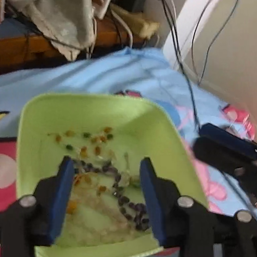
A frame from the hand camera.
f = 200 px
Input: Report the depth value at the spot at pixel (198, 108).
Output: 38.4 centimeters
Input: Report the depth value at the spot at pixel (8, 106).
Output: 23.2 centimeters
Input: Report the depth value at the light green tray seen at (169, 144).
Output: 24.1 centimeters
